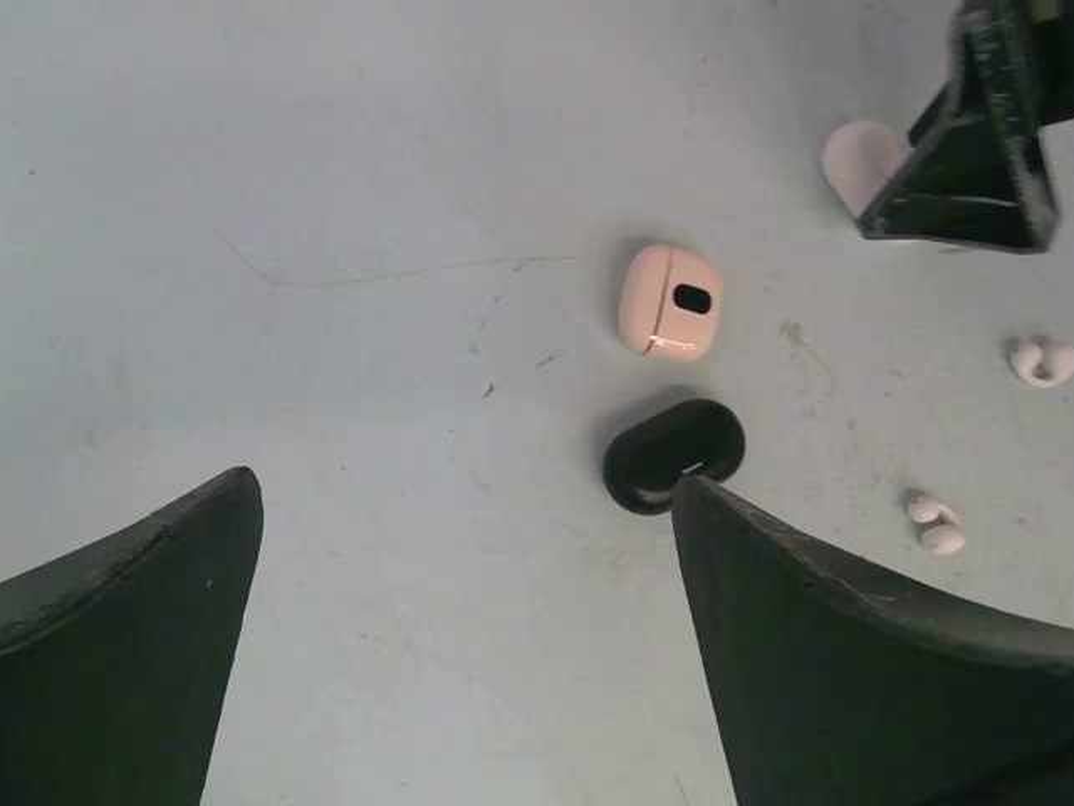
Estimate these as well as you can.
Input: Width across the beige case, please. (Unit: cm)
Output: 4.4 cm
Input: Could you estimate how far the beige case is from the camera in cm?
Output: 32.2 cm
